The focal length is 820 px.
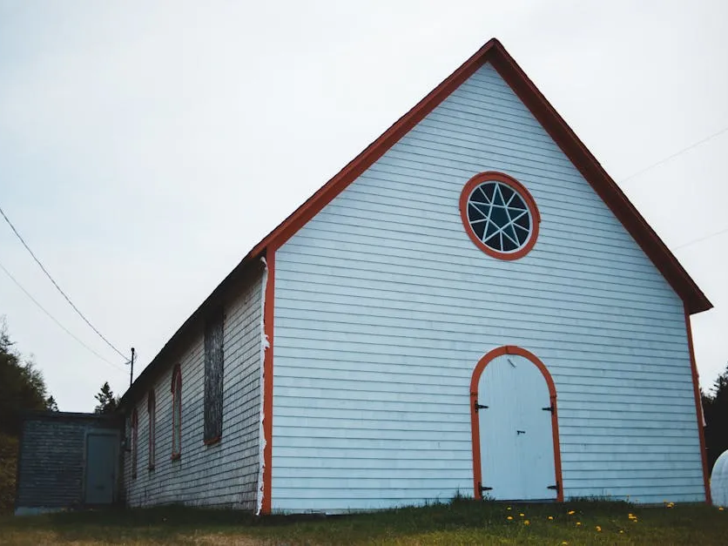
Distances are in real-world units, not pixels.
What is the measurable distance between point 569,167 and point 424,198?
12.3 ft

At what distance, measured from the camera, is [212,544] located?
9.68 m

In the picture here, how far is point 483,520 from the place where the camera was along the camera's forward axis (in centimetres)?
1128

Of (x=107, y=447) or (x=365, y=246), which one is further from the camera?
(x=107, y=447)

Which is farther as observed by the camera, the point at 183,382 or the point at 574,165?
the point at 183,382

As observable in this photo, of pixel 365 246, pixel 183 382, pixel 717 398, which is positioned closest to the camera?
pixel 365 246

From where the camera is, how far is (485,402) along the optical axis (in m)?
14.9

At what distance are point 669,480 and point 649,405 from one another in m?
1.49

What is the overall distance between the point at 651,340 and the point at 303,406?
25.8 ft

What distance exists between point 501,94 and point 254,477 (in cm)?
922

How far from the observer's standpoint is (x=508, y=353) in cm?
1535

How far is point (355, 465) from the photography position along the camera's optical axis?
44.0ft

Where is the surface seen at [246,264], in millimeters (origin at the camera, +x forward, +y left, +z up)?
(13831, 1981, 148)

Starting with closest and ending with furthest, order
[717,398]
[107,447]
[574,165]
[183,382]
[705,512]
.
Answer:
[705,512], [574,165], [183,382], [107,447], [717,398]

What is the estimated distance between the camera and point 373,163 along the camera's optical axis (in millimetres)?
15143

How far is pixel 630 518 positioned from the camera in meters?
11.6

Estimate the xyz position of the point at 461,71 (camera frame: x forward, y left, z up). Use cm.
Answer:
(1633, -195, 401)

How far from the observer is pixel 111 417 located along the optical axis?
31601mm

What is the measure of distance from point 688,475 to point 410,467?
20.7 ft

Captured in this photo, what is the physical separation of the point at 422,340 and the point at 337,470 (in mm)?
2837

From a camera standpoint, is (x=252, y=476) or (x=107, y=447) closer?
(x=252, y=476)

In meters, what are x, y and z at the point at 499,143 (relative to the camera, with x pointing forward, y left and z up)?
(16.67, -2.75, 2.64)

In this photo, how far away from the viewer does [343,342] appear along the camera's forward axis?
13896 mm
